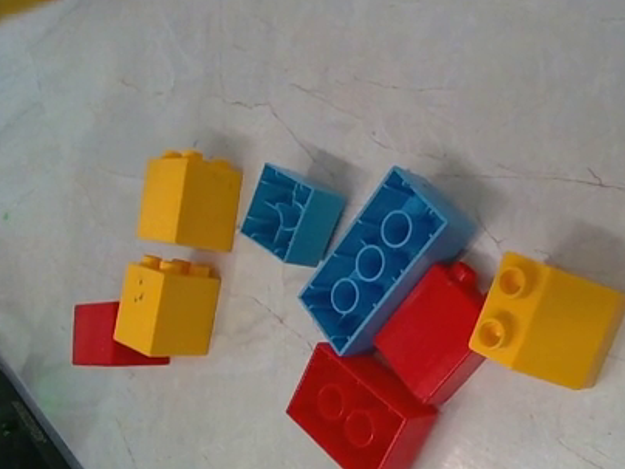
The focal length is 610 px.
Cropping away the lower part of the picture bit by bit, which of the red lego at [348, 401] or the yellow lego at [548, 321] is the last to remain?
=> the yellow lego
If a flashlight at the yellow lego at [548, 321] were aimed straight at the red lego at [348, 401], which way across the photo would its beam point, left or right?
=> left
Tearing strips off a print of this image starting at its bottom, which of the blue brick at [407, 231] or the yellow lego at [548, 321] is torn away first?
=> the yellow lego
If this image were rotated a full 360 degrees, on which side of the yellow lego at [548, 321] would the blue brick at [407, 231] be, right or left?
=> left
